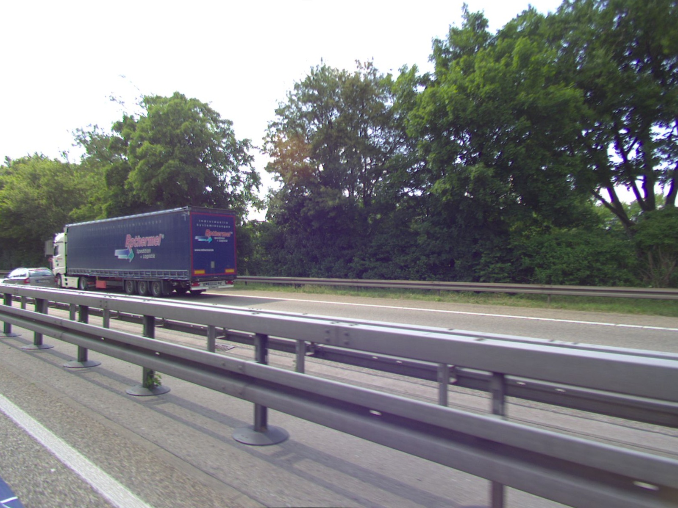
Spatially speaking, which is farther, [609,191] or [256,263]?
[609,191]

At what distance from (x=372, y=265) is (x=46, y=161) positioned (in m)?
52.9

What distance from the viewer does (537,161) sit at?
17076mm

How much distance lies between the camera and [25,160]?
53.7m

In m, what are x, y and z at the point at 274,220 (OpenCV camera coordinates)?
(-4.08, -2.02, 26.37)

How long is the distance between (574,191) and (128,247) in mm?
20403

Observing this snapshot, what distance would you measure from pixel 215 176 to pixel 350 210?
14.4 m

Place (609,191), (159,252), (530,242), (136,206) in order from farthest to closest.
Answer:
(136,206) > (609,191) > (159,252) > (530,242)

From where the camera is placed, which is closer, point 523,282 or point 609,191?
point 523,282

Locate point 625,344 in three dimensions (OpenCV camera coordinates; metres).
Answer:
(5.61, 1.72, 8.73)

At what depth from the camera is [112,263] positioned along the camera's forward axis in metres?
21.9

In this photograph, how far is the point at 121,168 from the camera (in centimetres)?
3341

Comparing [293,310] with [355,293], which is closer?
[293,310]

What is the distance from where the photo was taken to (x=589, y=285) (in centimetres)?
1422

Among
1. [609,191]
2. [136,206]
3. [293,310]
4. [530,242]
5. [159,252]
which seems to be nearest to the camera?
[293,310]

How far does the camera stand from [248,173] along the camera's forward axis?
33508 mm

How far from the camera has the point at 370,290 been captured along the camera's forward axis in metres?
22.1

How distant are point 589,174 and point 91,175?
44254 millimetres

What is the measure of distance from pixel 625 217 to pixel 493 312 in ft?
47.0

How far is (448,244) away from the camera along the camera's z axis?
63.4ft

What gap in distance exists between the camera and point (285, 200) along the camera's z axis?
24.0 m

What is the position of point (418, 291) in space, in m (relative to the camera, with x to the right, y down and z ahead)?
(3.42, 1.60, 18.65)

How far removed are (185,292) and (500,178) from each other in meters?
14.0
